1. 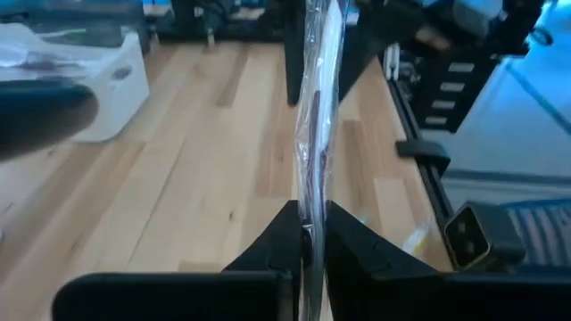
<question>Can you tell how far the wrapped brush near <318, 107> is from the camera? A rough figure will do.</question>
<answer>About 102 mm.</answer>
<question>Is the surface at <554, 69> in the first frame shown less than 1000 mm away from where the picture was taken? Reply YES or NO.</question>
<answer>NO.</answer>
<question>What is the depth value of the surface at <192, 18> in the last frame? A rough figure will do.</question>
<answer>About 534 mm.</answer>
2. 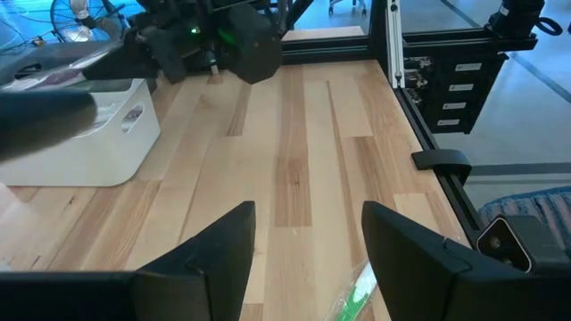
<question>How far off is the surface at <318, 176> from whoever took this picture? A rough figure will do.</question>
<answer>About 335 mm.</answer>
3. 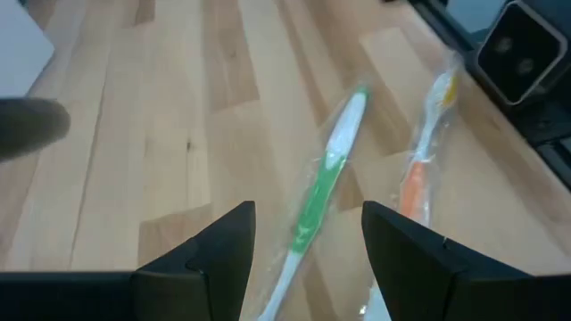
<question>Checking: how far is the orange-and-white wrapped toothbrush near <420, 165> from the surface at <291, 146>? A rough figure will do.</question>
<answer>About 79 mm.</answer>
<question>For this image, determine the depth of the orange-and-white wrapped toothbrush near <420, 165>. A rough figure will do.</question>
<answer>About 167 mm.</answer>
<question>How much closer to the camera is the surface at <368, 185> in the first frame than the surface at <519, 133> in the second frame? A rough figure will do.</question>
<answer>1311 mm.</answer>
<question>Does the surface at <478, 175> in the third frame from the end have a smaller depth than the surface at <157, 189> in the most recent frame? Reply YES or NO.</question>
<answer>NO.</answer>
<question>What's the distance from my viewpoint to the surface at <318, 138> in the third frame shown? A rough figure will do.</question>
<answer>About 188 mm.</answer>
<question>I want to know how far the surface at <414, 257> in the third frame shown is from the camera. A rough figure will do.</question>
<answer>About 72 mm.</answer>
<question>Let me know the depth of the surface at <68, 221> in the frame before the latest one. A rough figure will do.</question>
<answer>About 315 mm.</answer>
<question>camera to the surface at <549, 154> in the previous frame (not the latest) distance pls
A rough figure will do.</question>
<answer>About 1482 mm.</answer>
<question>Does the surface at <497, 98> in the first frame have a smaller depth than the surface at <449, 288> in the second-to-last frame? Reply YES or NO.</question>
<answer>NO.</answer>
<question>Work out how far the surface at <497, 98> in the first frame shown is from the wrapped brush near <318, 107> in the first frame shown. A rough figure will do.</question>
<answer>About 2452 mm.</answer>
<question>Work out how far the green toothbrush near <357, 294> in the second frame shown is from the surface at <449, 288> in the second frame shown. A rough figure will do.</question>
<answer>About 194 mm.</answer>
